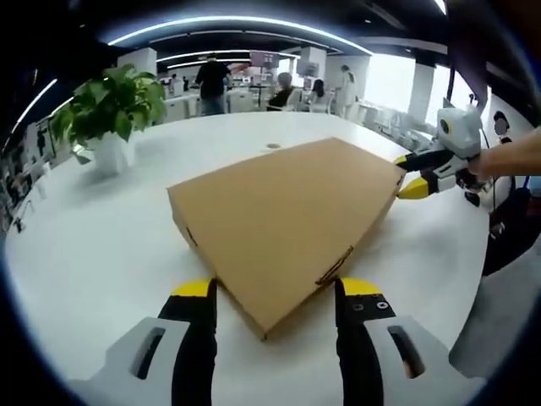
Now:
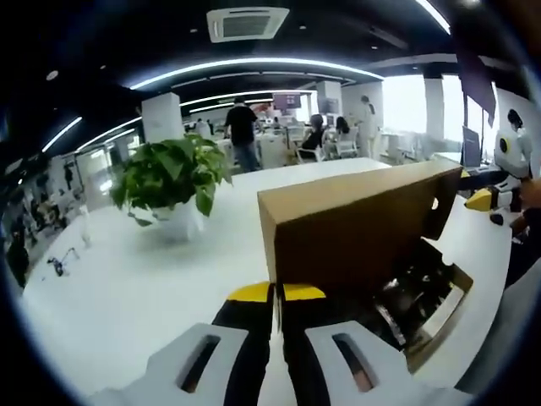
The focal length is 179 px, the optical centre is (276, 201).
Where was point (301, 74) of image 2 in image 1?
[286, 36]
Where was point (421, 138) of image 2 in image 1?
[401, 117]
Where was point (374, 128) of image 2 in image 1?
[352, 96]
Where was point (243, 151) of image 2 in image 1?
[212, 105]
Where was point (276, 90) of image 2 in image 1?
[259, 50]
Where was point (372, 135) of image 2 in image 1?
[348, 103]
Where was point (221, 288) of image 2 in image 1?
[123, 215]
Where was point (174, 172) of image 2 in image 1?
[99, 98]
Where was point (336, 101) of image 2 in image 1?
[317, 66]
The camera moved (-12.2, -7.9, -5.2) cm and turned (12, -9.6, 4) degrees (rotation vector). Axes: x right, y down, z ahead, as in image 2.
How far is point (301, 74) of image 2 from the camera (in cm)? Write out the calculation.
In image 1: (286, 36)
Lens distortion: too large to triangulate
Estimated depth ≈ 459.1 cm
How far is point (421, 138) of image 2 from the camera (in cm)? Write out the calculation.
In image 1: (401, 117)
Lens distortion: too large to triangulate
Estimated depth ≈ 315.8 cm
